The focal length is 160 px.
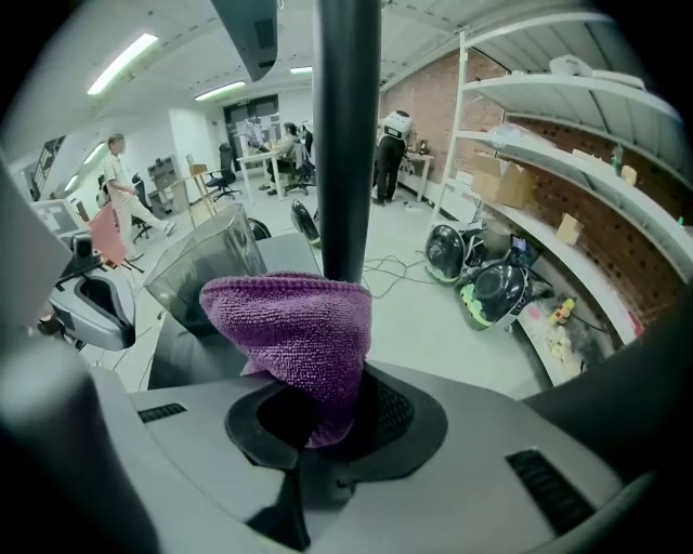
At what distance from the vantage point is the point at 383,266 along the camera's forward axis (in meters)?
1.222

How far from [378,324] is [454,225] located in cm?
126.6

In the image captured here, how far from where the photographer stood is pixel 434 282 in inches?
43.35

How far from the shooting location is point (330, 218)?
0.480 feet

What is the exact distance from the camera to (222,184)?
8.387ft

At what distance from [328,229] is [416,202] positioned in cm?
287.5

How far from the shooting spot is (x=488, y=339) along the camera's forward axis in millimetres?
757

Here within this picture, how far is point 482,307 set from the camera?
2.379 ft

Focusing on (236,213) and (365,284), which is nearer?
(236,213)

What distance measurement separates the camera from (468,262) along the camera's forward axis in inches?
37.54

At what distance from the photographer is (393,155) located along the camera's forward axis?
1840 millimetres

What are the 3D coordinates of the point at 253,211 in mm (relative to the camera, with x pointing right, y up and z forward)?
(-1306, 996, 2162)

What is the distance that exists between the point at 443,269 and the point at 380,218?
117.9 centimetres

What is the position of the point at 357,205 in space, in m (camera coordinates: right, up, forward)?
(0.013, 0.064, 0.134)

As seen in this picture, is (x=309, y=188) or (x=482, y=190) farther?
(x=309, y=188)

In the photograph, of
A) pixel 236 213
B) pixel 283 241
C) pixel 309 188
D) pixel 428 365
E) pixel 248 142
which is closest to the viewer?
pixel 236 213

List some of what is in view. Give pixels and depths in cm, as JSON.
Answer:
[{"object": "dark post", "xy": [349, 131], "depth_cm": 9.2}]
